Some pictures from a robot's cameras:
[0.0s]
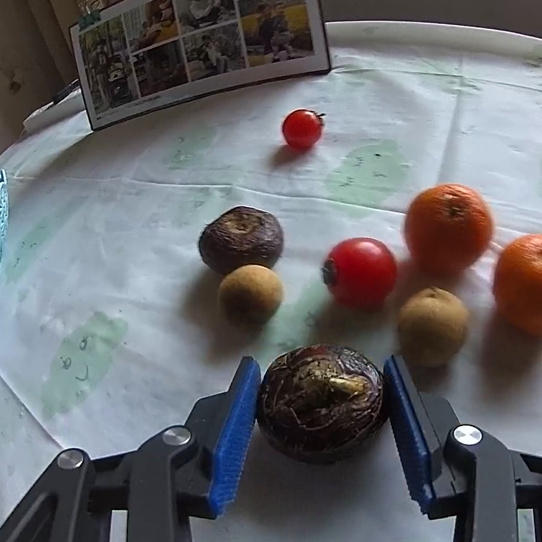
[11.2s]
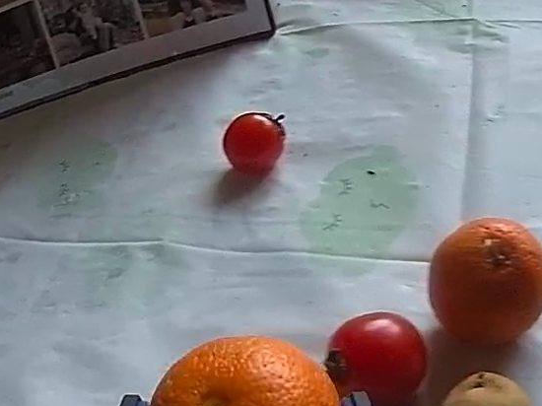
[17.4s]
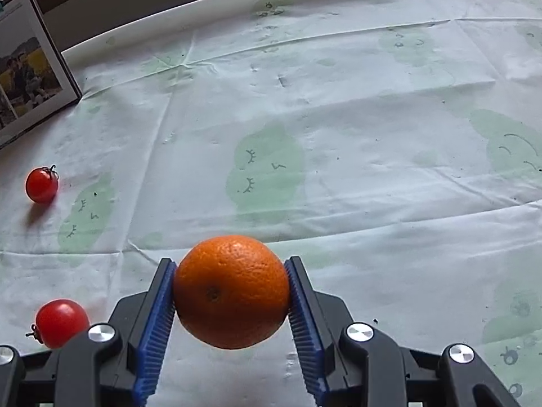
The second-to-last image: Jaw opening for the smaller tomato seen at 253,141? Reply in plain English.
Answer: I'd put it at 2.7 cm.
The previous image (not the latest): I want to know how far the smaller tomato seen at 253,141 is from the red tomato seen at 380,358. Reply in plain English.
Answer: The distance is about 13.0 cm.
